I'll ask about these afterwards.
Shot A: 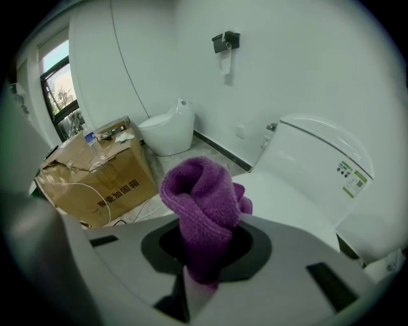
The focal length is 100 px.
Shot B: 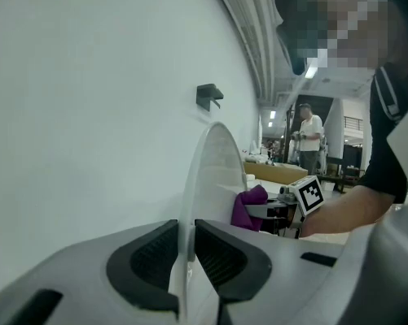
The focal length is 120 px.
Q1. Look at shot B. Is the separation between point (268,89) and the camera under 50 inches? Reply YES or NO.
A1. NO

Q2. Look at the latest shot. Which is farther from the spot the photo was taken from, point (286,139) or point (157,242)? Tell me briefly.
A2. The farther one is point (286,139).

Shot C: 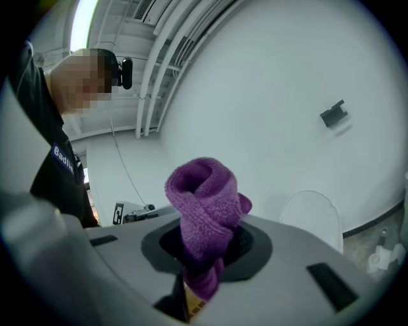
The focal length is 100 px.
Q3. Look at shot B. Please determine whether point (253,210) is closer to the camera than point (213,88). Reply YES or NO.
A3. YES

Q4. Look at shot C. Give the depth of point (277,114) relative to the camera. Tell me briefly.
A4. 22.1 inches, roughly.

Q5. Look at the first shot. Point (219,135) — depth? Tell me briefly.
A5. It's about 42.0 inches away.

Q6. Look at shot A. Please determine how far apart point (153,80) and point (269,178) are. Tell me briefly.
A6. 69.6 inches or so.

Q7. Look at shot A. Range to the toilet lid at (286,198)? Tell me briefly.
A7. About 8.9 inches from the camera.

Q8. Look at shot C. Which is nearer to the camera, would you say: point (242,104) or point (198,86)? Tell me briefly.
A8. Point (242,104) is nearer.

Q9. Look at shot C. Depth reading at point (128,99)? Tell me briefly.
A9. It's 47.6 inches away.

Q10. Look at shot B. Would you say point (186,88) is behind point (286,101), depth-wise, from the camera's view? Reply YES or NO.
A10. NO

